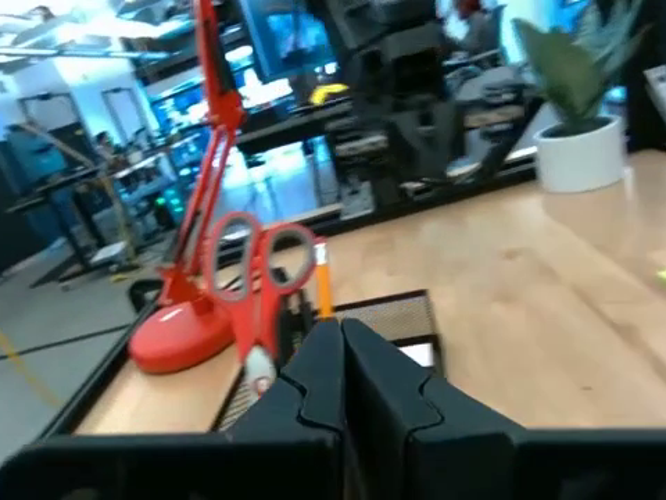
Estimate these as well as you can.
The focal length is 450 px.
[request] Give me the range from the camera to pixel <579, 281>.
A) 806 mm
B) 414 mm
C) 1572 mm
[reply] B
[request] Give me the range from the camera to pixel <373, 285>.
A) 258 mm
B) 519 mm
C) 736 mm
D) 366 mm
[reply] B
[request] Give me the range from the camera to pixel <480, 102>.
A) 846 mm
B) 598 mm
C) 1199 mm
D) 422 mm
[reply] D
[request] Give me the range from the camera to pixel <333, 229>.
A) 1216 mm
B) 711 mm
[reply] B
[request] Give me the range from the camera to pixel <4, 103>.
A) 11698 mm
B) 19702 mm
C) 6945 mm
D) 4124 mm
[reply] D
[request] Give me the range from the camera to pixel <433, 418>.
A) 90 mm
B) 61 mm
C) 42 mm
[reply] B
